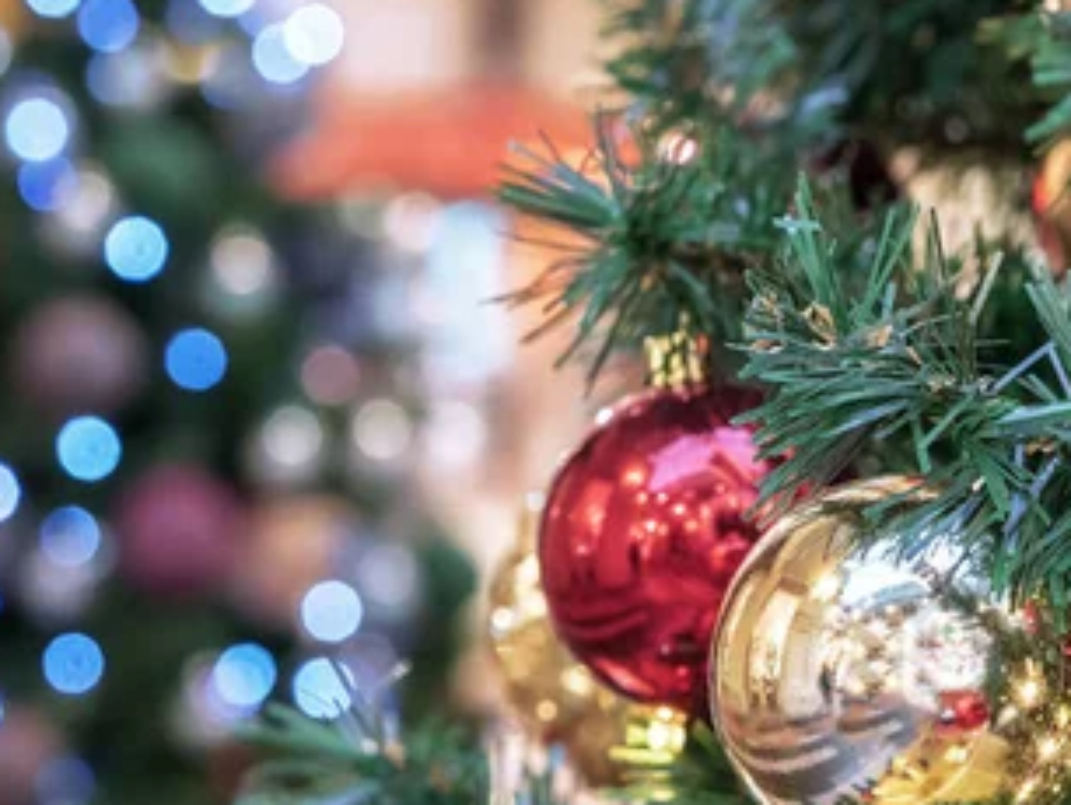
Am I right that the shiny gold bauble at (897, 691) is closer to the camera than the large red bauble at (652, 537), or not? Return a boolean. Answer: true
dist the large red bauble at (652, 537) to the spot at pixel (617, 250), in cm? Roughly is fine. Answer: Somewhere around 7 cm.
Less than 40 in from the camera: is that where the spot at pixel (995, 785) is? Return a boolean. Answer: true
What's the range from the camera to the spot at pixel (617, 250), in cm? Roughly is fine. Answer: The spot at pixel (617, 250) sits about 80 cm away.
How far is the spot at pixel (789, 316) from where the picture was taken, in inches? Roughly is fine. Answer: It's 28 in away.
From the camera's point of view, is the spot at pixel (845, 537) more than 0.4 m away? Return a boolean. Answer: true
